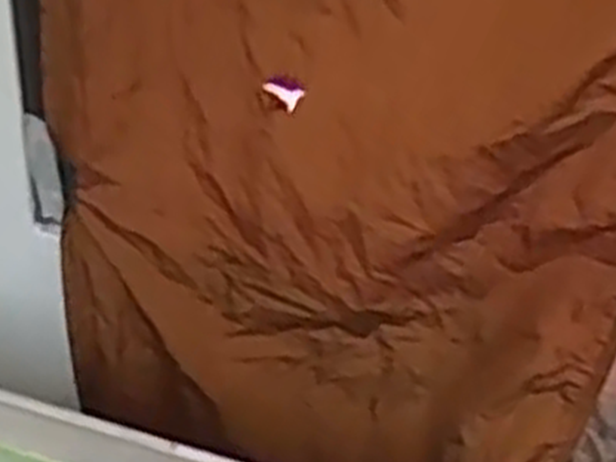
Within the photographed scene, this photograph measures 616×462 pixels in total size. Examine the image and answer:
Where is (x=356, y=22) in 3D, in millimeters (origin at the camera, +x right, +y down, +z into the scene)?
(27, -122, 674)

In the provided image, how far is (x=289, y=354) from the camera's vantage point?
0.875 metres

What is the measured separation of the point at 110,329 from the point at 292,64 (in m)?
0.314

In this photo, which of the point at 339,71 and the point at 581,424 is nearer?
the point at 339,71

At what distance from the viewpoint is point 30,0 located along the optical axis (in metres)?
0.736

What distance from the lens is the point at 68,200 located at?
83.8cm

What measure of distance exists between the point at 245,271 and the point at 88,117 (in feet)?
0.533

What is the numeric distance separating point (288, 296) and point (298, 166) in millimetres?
126

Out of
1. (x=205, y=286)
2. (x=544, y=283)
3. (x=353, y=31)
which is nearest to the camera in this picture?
(x=353, y=31)

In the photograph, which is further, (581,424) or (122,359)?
(122,359)

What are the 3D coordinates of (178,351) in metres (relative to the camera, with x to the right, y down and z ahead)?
(-0.104, 0.097, 0.892)

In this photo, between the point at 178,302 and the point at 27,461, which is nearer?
the point at 27,461

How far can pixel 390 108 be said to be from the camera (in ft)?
2.271

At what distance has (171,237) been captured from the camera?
2.726 feet

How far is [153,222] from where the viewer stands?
82.5cm

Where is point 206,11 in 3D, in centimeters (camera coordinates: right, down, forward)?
(-6.3, -13.6, 69.7)

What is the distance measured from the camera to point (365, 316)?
2.665 feet

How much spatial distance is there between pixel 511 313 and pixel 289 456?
9.70 inches

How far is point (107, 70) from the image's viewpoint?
0.747 metres

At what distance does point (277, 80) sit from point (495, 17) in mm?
145

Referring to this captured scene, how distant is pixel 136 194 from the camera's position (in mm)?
811

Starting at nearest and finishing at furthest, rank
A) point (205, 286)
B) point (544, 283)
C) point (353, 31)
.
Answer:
point (353, 31)
point (544, 283)
point (205, 286)

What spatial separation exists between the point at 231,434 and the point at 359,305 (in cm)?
19.2
